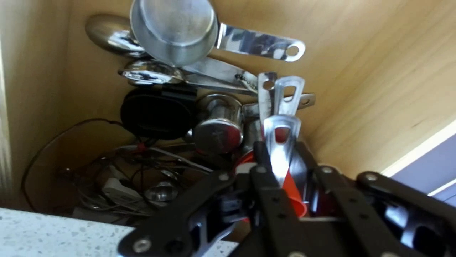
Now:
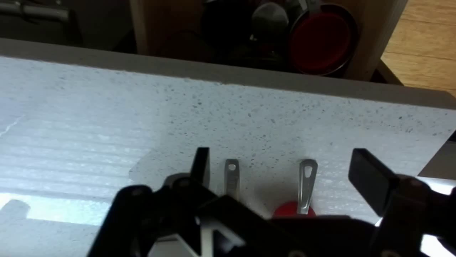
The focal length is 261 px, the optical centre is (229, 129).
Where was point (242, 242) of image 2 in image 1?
on the gripper
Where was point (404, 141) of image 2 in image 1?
out of view
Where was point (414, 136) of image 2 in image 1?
out of view
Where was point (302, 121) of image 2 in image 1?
out of view
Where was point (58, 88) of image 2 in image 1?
out of view
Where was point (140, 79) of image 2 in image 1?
out of view
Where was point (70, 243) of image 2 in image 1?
out of view
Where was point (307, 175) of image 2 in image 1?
out of view
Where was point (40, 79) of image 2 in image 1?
out of view
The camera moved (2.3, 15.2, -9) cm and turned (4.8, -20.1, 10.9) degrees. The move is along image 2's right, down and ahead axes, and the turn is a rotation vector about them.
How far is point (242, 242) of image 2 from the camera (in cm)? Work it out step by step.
Same point in image 1: it moves with the camera, so can't triangulate
Depth by eye ≈ 7.8 cm
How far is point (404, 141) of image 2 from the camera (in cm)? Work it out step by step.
Same point in image 1: out of view, so can't triangulate
Depth by eye ≈ 27.0 cm
